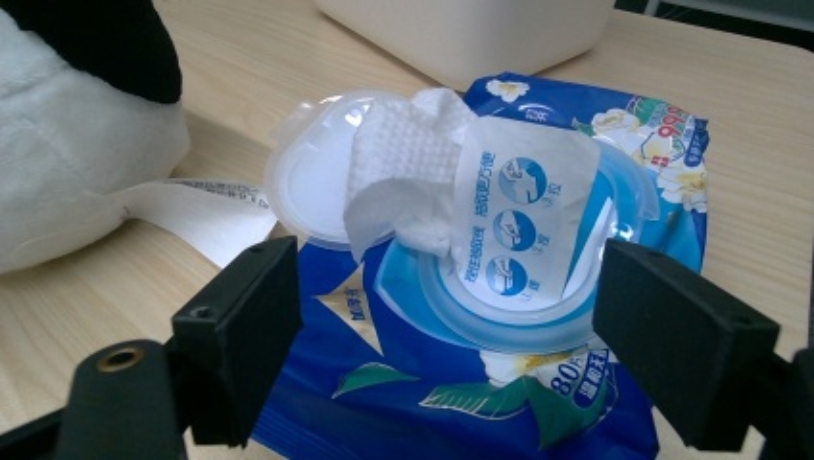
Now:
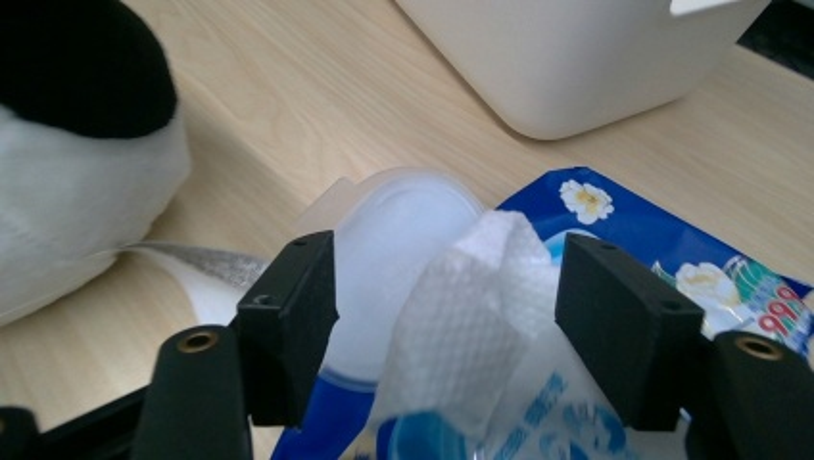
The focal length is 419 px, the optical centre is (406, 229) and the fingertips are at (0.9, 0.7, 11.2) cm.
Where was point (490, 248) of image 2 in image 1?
[426, 104]
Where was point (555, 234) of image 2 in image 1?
[487, 114]
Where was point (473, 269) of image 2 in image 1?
[411, 109]
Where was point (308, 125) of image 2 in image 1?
[275, 114]
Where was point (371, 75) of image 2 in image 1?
[326, 74]
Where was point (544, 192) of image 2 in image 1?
[476, 93]
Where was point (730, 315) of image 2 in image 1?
[637, 136]
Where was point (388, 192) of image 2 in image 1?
[345, 106]
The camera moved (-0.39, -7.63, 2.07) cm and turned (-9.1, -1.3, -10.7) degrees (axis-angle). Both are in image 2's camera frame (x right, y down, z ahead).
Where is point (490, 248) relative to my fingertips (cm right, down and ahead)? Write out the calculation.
In image 1: (426, 104)
Lens distortion: small
Without the rotation = (426, 104) rotated by (9.1, 1.3, 10.7) degrees = (468, 35)
Disparity in y = 35 - 248 = -213 px
Pixels from centre = 35 - 229 = -194 px
Depth = (focal length * move down - pixels from centre * move ahead) / disparity = (419 * (-7.63) - (-194) * 2.07) / (-213) = (-3196.97 - (-401.58)) / (-213) = -2795.39 / (-213) = 13.1 cm
Right of the camera = (x - centre x) * depth / focal length = (490 - 406) * 13.1 / 419 = 2.6 cm
Down from the camera = (y - centre y) * depth / focal length = (248 - 229) * 13.1 / 419 = 0.6 cm
Offset = (right, down, depth) - fingertips = (2.6, 0.6, 13.1) - (0.9, 0.7, 11.2) = (1.7, -0.1, 1.9) cm
Between the fingers? no
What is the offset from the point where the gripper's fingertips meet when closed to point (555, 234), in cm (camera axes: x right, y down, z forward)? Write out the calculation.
In image 1: (487, 114)
Lens distortion: small
Without the rotation = (487, 114) rotated by (9.1, 1.3, 10.7) degrees = (529, 58)
Disparity in y = 58 - 234 = -176 px
Pixels from centre = 58 - 229 = -171 px
Depth = (focal length * move down - pixels from centre * move ahead) / disparity = (419 * (-7.63) - (-171) * 2.07) / (-176) = (-3196.97 - (-353.97)) / (-176) = -2843 / (-176) = 16.2 cm
Right of the camera = (x - centre x) * depth / focal length = (555 - 406) * 16.2 / 419 = 5.8 cm
Down from the camera = (y - centre y) * depth / focal length = (234 - 229) * 16.2 / 419 = 0.2 cm
Offset = (right, down, depth) - fingertips = (5.8, 0.2, 16.2) - (0.9, 0.7, 11.2) = (4.9, -0.5, 5.0) cm
Between the fingers? no
